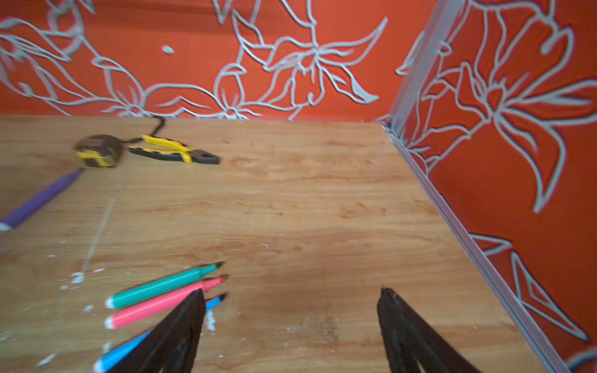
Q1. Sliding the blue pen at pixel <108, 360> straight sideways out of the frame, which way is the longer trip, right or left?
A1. Right.

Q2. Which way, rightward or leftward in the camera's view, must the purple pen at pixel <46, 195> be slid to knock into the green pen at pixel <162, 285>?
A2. Rightward.

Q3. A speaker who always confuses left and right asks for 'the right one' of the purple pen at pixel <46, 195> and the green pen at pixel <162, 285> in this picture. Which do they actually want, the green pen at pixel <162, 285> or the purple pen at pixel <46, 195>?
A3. The purple pen.

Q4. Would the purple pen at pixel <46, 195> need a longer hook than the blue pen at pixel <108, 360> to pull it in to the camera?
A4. Yes.

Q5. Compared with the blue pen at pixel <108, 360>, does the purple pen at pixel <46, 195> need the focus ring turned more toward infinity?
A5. Yes.

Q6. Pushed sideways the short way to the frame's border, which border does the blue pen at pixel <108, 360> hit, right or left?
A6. Left.

